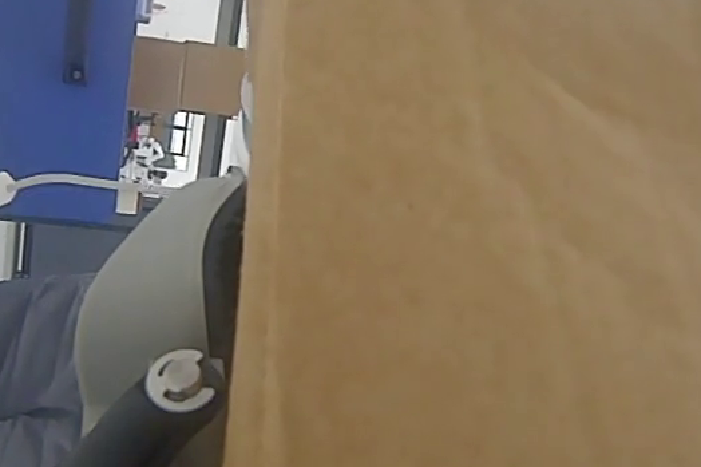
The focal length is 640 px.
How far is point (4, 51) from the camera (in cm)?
58.0
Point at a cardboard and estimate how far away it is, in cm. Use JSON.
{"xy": [199, 78], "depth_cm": 76.4}
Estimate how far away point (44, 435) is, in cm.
68.7
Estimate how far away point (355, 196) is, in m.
0.08
